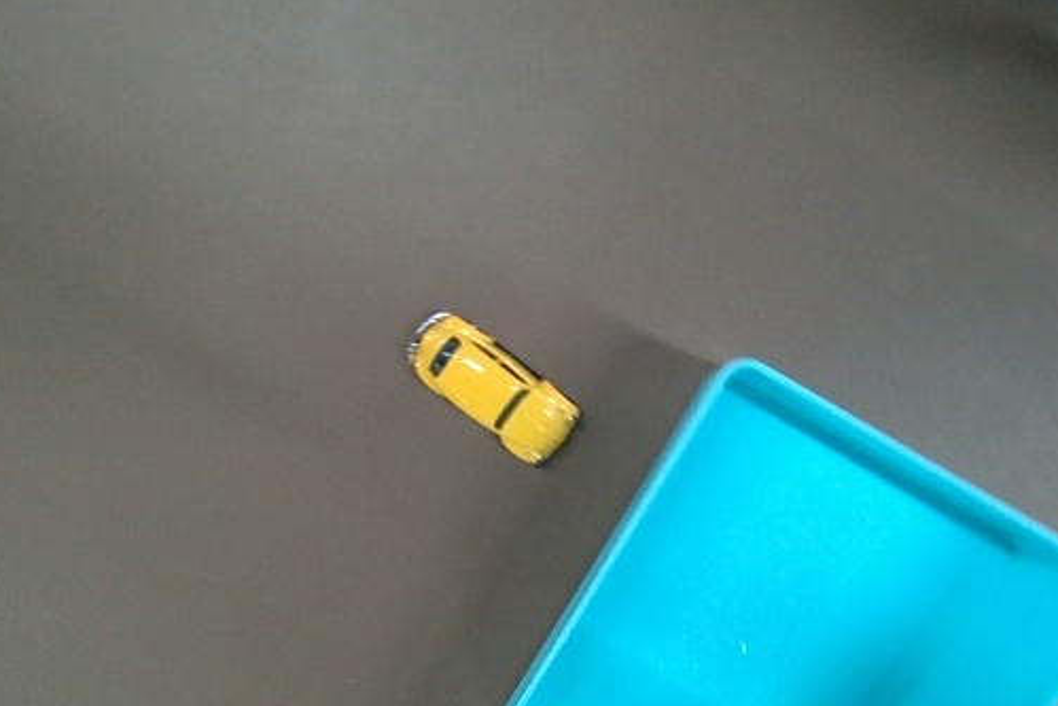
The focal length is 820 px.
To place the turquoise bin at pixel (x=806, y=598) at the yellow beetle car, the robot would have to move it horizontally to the left in the image.
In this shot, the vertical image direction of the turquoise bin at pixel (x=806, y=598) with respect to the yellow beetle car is down.
